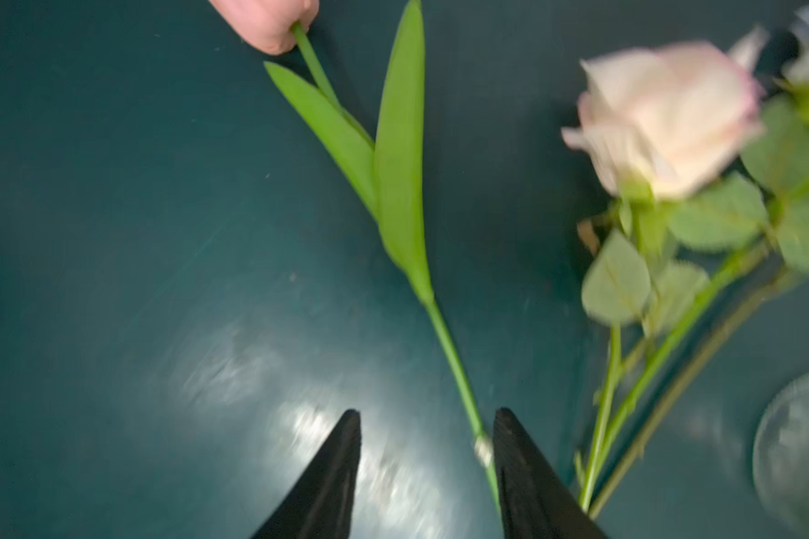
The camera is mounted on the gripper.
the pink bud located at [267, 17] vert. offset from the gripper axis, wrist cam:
Up 0.111 m.
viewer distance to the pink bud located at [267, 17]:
0.111 m.
